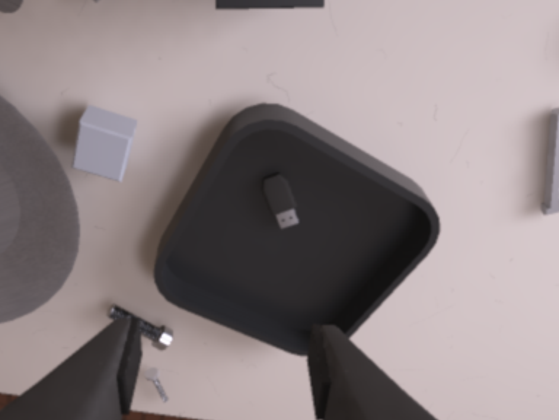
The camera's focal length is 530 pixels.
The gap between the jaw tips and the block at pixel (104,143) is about 19 centimetres.
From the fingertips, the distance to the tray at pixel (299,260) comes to 24 centimetres.
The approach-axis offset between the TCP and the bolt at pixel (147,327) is 20 centimetres.
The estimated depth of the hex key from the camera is 33 centimetres.
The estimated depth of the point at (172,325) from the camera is 41 centimetres.
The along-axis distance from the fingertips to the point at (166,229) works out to 21 centimetres.
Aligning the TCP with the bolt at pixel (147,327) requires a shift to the left.
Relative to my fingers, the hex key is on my right.
